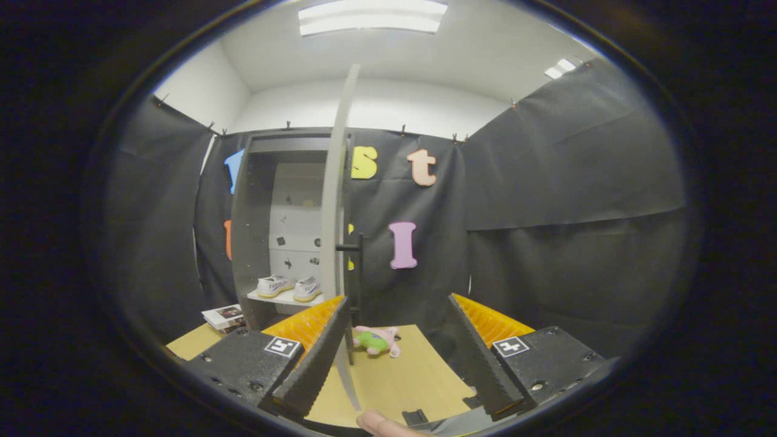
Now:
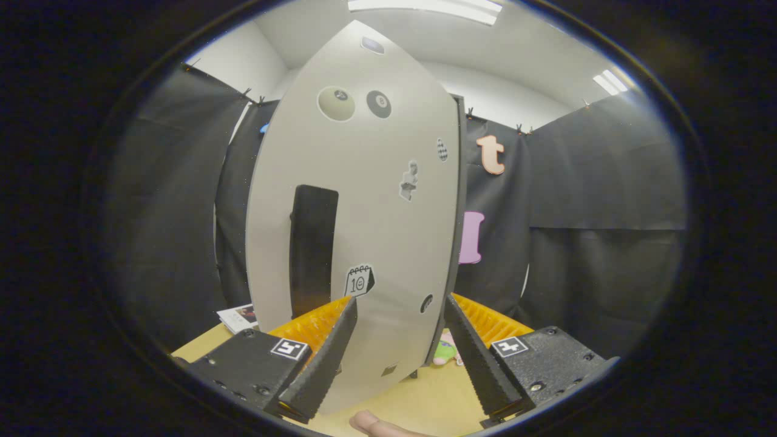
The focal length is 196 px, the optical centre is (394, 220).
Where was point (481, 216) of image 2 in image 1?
[412, 225]
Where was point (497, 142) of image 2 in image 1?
[428, 155]
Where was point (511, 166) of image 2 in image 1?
[444, 176]
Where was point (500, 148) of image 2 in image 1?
[431, 160]
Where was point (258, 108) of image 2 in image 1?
[222, 141]
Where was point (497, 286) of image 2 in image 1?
[442, 288]
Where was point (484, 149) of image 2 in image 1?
[414, 163]
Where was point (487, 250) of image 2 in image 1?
[425, 255]
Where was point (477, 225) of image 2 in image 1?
[409, 234]
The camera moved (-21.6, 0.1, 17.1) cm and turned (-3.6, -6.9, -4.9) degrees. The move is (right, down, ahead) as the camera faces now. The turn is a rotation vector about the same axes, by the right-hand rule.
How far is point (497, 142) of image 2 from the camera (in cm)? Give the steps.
Match in image 1: (428, 155)
Lens distortion: too large to triangulate
Depth ≈ 101.3 cm
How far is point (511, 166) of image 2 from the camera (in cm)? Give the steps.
Match in image 1: (444, 176)
Lens distortion: too large to triangulate
Depth ≈ 101.0 cm
